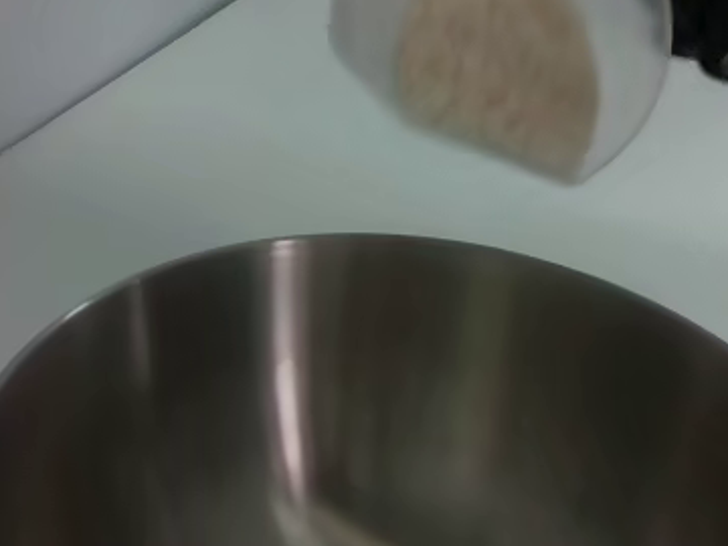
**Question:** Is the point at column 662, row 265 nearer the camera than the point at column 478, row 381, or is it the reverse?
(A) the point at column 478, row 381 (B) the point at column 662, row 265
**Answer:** (A)

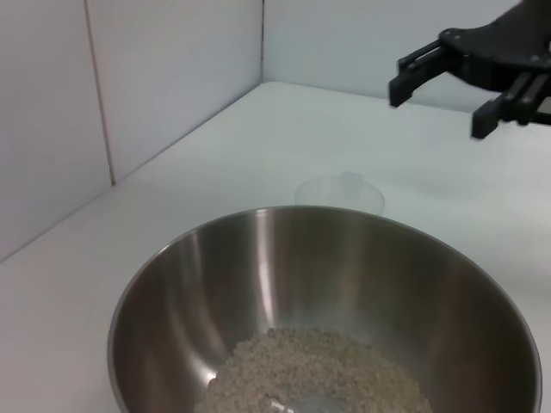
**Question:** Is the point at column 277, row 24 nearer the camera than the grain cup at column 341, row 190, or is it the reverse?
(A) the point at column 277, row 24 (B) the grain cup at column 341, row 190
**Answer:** (B)

